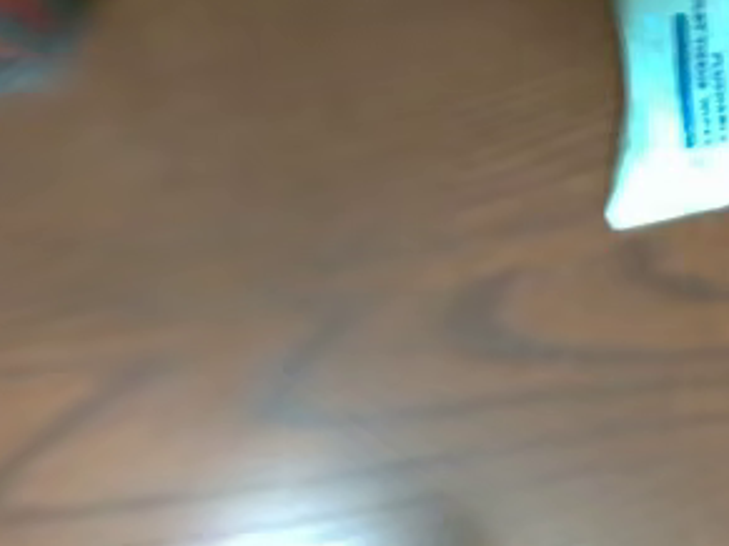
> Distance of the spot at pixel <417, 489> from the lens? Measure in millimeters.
approx. 351 mm
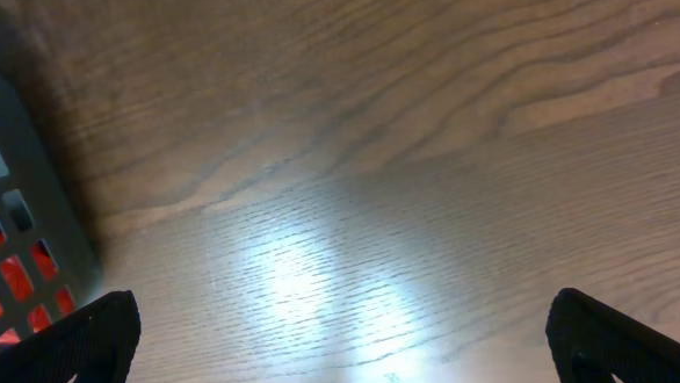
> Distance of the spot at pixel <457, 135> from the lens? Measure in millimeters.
approx. 255 mm
